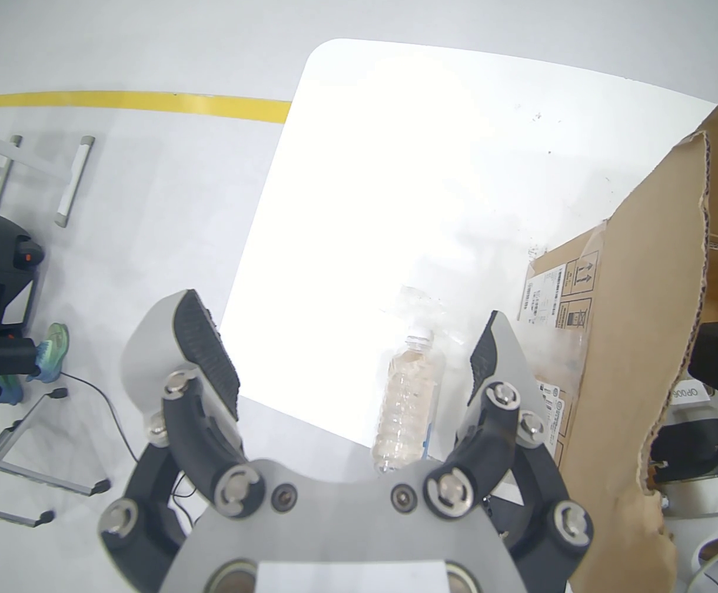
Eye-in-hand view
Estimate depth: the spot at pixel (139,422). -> The camera is 108.7 cm from the spot at pixel (139,422).
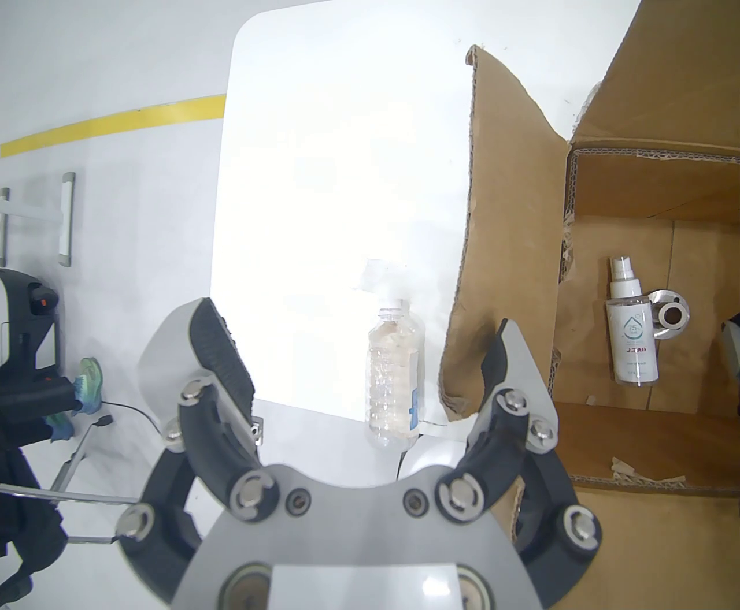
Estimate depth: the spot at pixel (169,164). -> The camera is 115.9 cm from the spot at pixel (169,164).
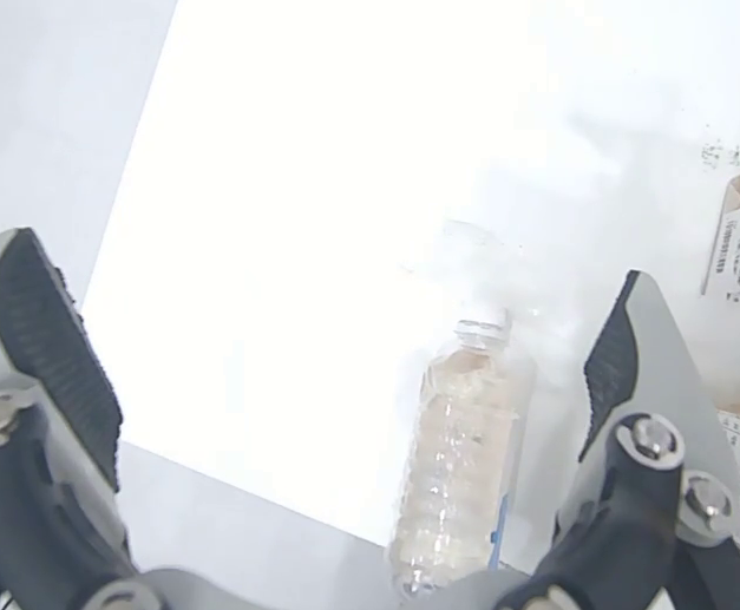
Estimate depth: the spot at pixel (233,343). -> The camera is 41.0 cm from the spot at pixel (233,343).
